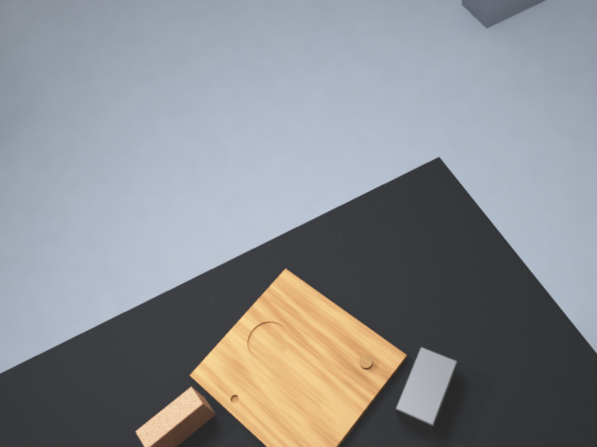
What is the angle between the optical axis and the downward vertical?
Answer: About 33°
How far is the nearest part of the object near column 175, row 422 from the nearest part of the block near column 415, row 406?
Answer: About 21.2cm
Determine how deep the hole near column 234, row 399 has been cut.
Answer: About 0.6cm
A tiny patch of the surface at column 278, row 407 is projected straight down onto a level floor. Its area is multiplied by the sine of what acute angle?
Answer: About 90°
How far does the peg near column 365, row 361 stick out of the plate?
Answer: About 0.7cm
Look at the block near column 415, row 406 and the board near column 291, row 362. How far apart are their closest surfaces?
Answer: About 1.4cm
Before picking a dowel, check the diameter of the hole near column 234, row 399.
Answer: About 1.0cm
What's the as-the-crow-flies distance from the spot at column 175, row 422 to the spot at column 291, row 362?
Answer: About 14.8cm
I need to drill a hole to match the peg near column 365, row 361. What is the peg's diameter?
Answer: About 1.6cm
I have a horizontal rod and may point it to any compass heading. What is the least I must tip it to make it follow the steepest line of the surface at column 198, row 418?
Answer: About 90°
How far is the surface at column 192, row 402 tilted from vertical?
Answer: About 89°
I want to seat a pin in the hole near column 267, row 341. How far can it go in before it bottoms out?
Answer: About 0.4cm
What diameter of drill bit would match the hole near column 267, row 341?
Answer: About 5.2cm
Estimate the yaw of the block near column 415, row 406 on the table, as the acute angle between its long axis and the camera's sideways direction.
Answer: About 63°
